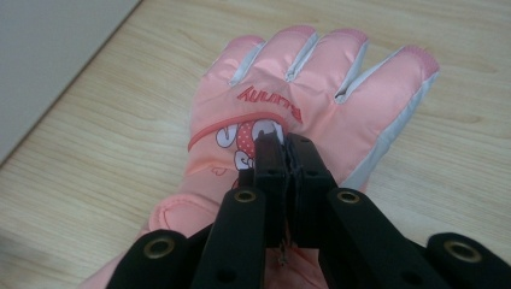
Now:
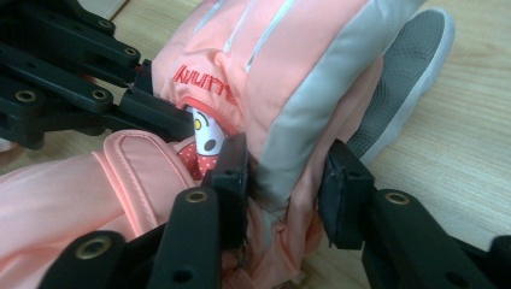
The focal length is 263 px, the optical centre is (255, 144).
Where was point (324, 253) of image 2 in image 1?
hidden
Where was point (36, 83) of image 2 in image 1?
moved
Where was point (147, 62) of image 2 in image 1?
moved
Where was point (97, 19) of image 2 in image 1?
moved
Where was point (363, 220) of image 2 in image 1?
on the gripper
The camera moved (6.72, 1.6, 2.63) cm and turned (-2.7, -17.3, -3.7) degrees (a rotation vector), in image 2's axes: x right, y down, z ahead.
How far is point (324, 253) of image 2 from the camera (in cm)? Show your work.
Same point in image 1: hidden, so can't triangulate
Estimated depth ≈ 12.1 cm
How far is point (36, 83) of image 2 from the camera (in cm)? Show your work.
Same point in image 1: it moved, so can't triangulate
Estimated depth ≈ 9.3 cm
